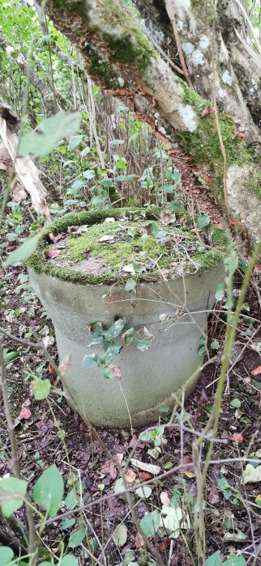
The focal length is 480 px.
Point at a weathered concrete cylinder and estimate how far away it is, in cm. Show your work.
Position in the image: (133, 362)
Edges: (58, 349), (203, 331)
Apparent span = √((203 − 58)² + (349 − 331)²) = 146 px
True span ≈ 35.8 cm
Distance from the camera = focal length × true span ÷ apparent span = 480 × 35.8 ÷ 146 = 117.7 cm
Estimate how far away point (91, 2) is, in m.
0.812
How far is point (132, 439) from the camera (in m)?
1.259
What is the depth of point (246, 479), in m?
1.104
